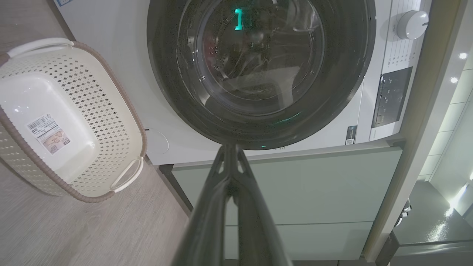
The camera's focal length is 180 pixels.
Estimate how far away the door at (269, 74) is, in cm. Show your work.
True size ≈ 48.9 cm
Edge pixels: (155, 74), (364, 74)
Size in the image = 364 - 155 = 209 px
Depth = focal length × true size / size in the image = 180 × 48.9 / 209 = 42.1 cm
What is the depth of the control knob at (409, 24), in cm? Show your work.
True size ≈ 6.2 cm
Edge pixels: (396, 24), (427, 25)
Size in the image = √((427 - 396)² + (25 - 24)²) = 31 px
Depth = focal length × true size / size in the image = 180 × 6.2 / 31 = 36.0 cm
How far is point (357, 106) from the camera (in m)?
0.469
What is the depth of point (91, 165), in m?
0.465
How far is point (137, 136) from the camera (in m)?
0.493
